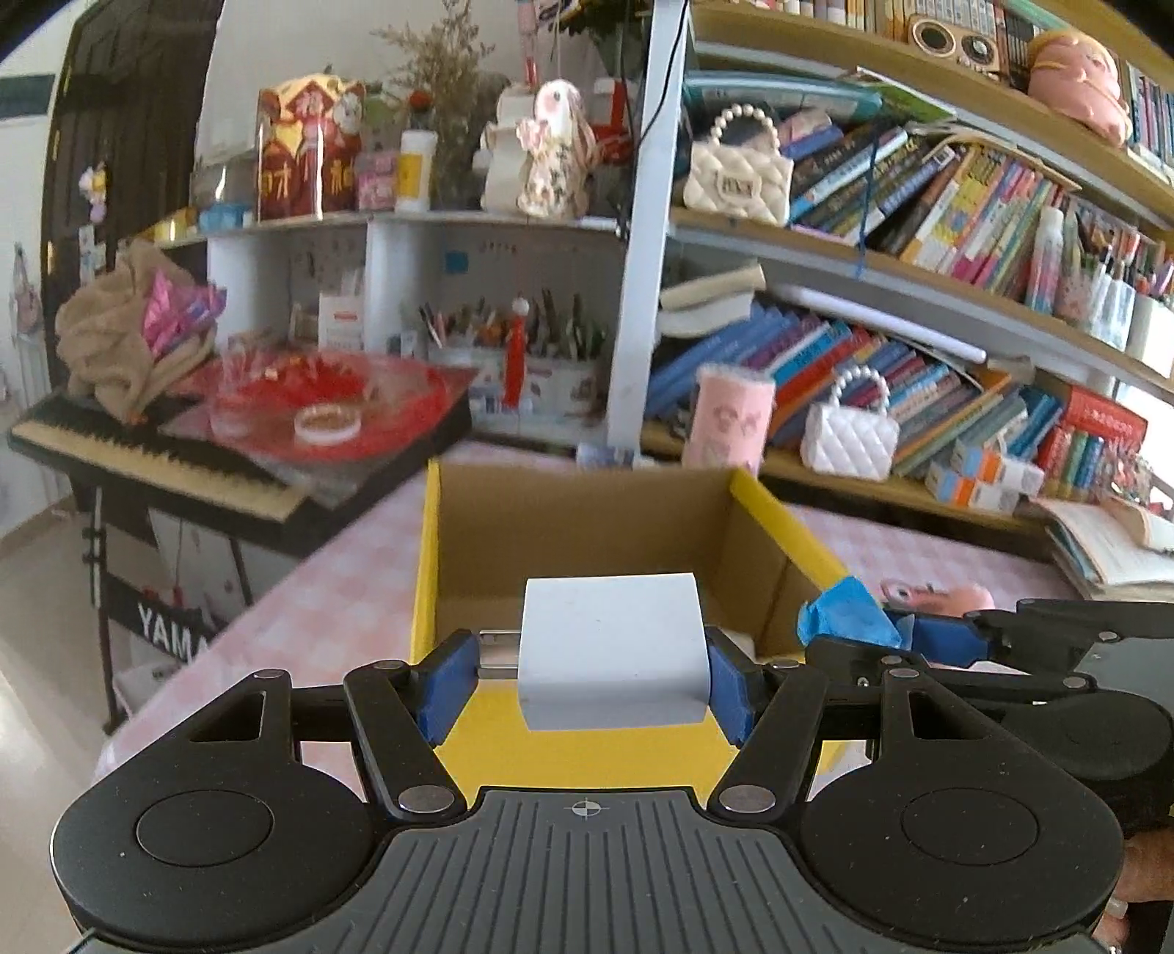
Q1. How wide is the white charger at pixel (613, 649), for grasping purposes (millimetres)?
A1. 44 mm

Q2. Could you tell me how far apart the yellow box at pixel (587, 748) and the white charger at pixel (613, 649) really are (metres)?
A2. 0.120 m

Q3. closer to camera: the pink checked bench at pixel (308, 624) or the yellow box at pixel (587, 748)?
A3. the yellow box

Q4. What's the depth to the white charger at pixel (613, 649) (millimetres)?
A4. 126 mm

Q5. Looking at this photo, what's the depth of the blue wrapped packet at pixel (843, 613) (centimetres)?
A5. 19.2 cm

